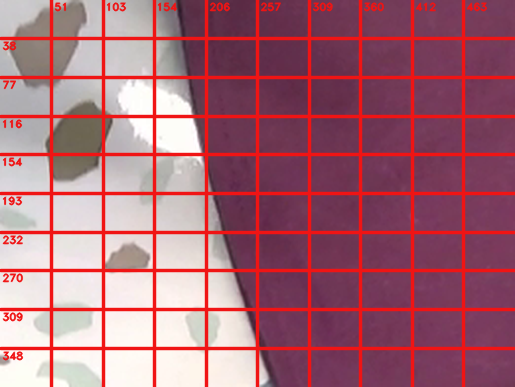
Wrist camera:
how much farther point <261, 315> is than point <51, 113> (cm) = 3.5
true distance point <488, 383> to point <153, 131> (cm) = 15.0
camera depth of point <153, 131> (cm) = 19.0
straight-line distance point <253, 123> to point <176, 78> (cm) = 2.0
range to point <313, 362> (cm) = 23.2
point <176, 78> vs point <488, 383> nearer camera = point <176, 78>
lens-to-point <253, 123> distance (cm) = 19.0
